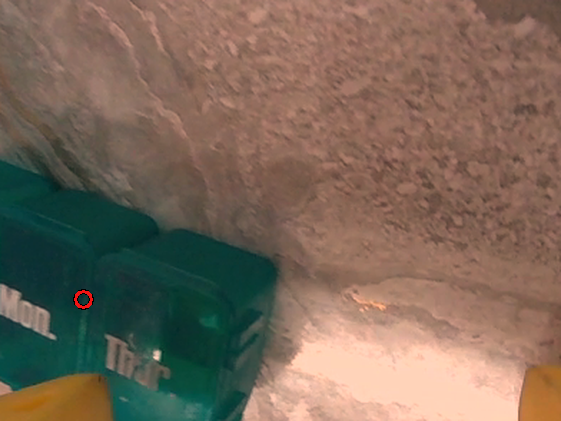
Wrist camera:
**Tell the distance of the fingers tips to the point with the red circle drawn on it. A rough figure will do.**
My estimate: 5 cm.

